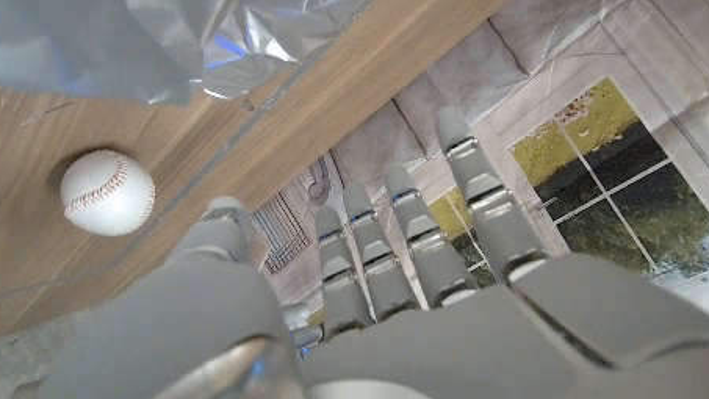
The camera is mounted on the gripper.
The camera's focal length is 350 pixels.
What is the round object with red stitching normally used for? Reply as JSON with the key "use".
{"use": "throwing, hitting and catching in a game of baseball"}
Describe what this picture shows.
A grey robotic hand with its fingers extended is beside a wood-grain surface holding a white baseball with red stitching and some shiny silver plastic or foil, with a printed window scene behind it.
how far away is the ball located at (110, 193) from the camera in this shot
~0.299 m
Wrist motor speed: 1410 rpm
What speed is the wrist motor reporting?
1410 rpm
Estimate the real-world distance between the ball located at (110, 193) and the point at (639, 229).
~0.596 m
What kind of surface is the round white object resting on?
A wood-grain tabletop
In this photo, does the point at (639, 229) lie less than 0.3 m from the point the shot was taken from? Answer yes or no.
no
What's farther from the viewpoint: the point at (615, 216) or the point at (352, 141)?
the point at (352, 141)
